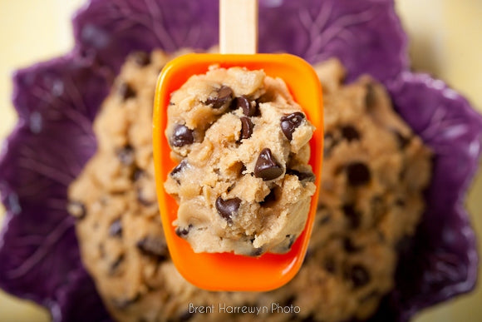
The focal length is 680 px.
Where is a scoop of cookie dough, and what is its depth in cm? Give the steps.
Position in the image: (239, 162)
Edges: (226, 69), (251, 254)
Apparent size = √((251 - 226)² + (254 - 69)²) = 187 px
True size ≈ 6.4 cm
Distance = focal length × true size / apparent size = 680 × 6.4 / 187 = 23.3 cm
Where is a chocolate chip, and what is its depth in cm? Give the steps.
Position in the image: (267, 165)
Edges: (263, 149), (271, 179)
Apparent size = √((271 - 263)² + (179 - 149)²) = 31 px
True size ≈ 1.0 cm
Distance = focal length × true size / apparent size = 680 × 1.0 / 31 = 21.9 cm
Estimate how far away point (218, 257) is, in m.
0.255
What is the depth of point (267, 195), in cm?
23.1
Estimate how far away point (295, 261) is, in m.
0.253
